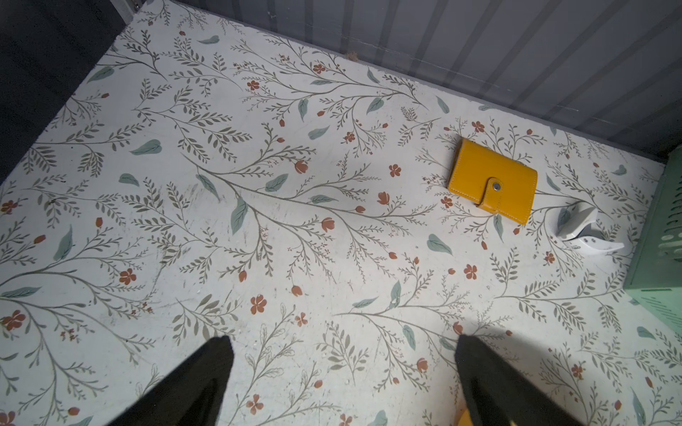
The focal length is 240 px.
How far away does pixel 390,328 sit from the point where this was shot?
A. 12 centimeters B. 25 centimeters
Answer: B.
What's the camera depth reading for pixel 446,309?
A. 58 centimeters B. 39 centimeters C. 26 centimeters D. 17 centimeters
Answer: C.
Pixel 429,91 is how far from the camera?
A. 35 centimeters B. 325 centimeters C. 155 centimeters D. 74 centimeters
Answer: A.
